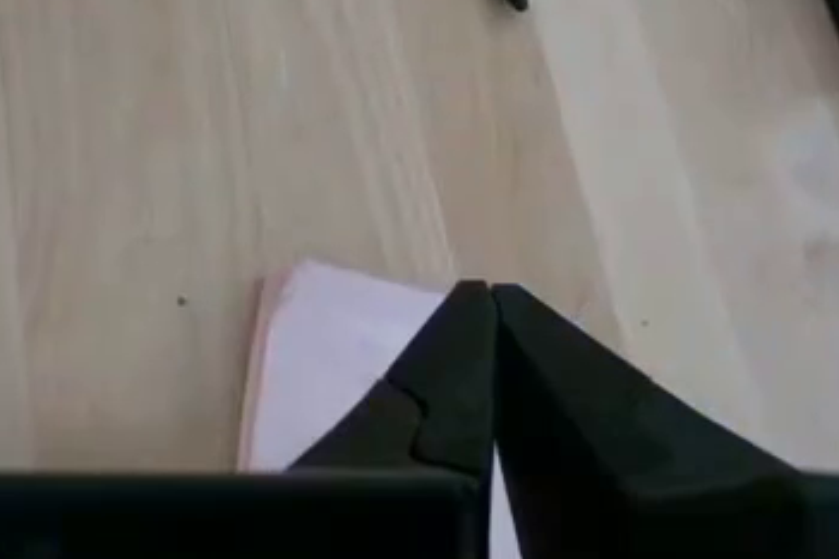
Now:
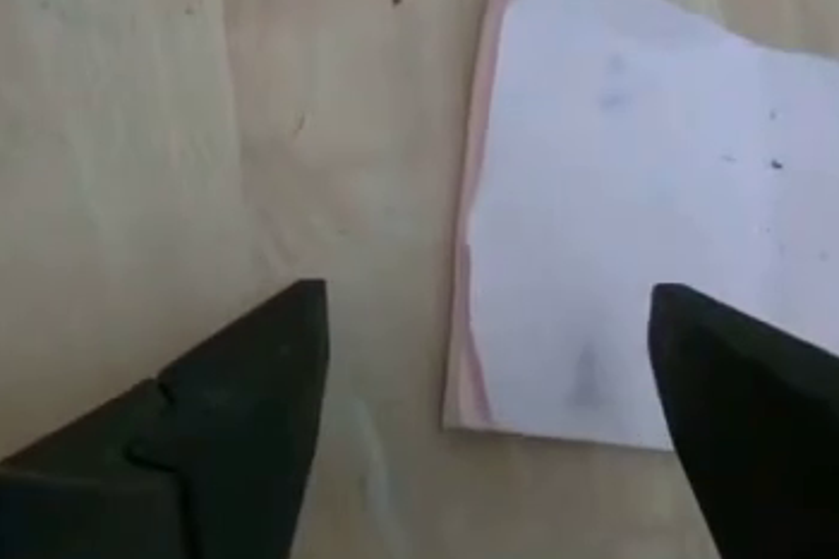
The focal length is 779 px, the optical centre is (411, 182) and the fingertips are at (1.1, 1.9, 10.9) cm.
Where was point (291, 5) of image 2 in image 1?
[87, 315]
